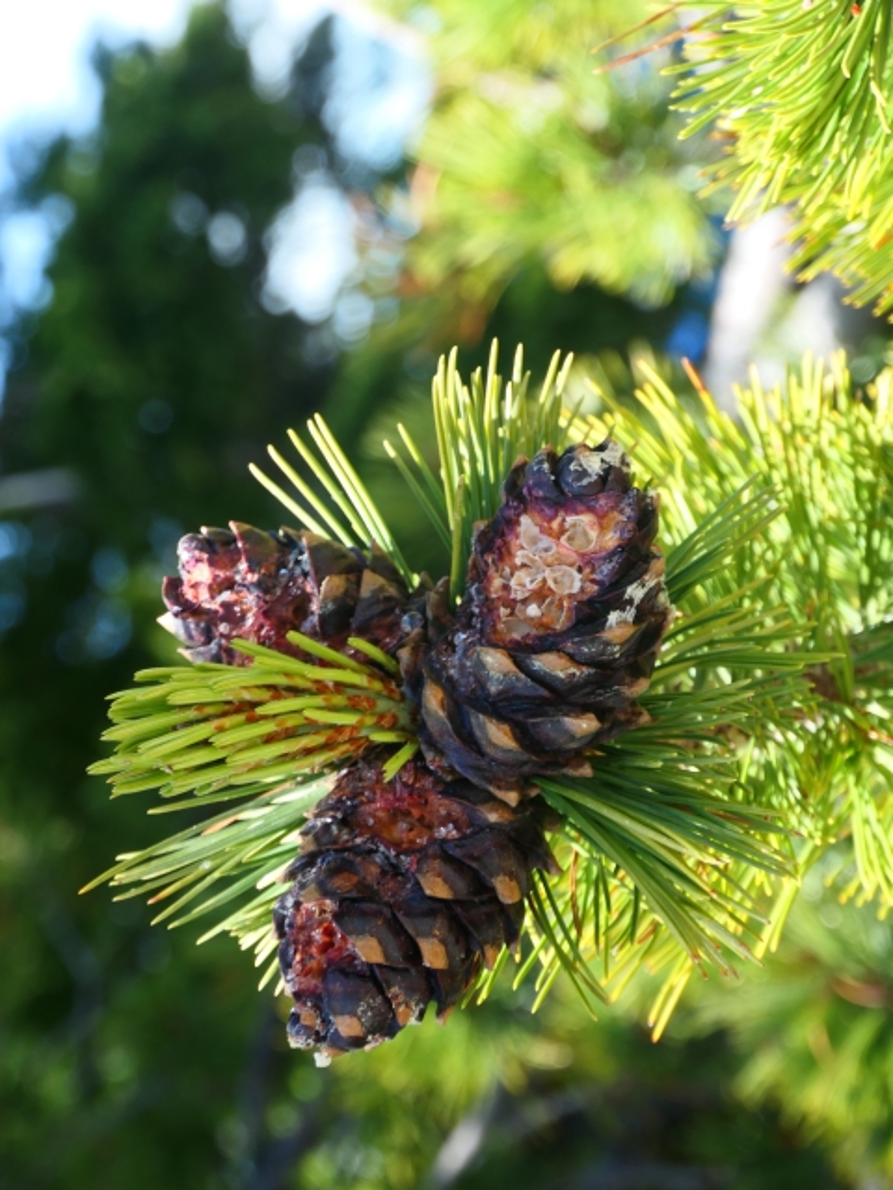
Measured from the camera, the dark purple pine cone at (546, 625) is 30.4 cm away.
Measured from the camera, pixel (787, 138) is 32.7 cm away.
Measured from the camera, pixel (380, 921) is 30.8 cm away.
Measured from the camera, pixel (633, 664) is 30.7 cm away.
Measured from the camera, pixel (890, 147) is 33.7 cm away.
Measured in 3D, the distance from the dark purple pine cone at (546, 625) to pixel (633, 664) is 1.8 cm.
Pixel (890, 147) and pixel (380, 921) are 18.4 cm apart.
